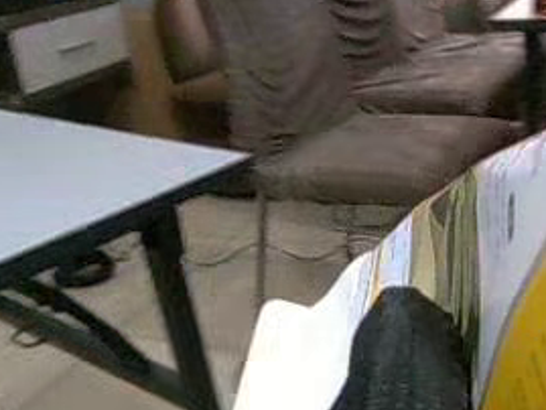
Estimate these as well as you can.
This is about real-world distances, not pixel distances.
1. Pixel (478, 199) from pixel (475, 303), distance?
0.013 meters
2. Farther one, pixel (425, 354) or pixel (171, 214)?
pixel (171, 214)
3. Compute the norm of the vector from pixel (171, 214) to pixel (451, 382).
0.680 meters
